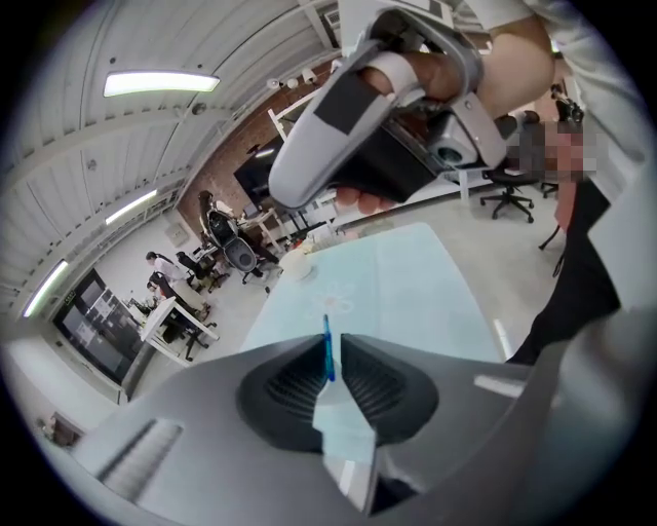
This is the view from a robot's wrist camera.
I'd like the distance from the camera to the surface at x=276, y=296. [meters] 0.53 m
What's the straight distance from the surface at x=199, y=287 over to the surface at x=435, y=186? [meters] 6.37 m
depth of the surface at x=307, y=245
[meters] 1.94 m
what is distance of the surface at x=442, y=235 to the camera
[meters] 1.41 m
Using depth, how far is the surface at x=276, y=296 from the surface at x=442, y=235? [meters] 1.67 m
